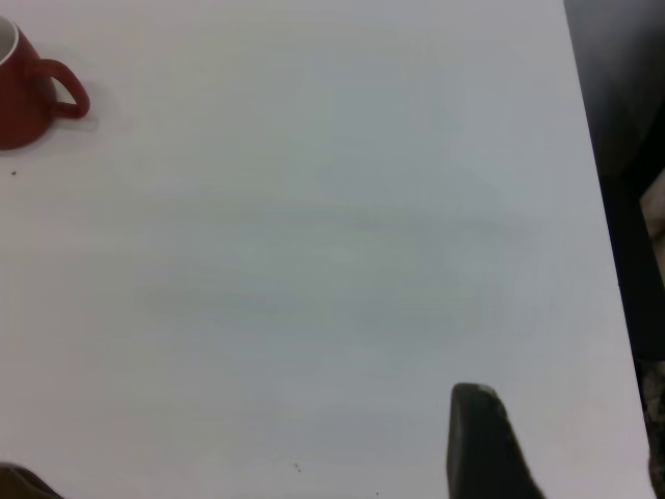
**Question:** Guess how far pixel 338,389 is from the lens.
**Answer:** 18.5 in

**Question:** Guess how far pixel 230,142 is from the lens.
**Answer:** 22.6 in

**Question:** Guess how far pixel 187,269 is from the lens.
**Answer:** 20.2 in

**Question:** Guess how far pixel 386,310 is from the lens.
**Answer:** 19.7 in

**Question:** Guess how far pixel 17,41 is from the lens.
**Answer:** 19.6 in

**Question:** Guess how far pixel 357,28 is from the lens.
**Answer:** 25.5 in

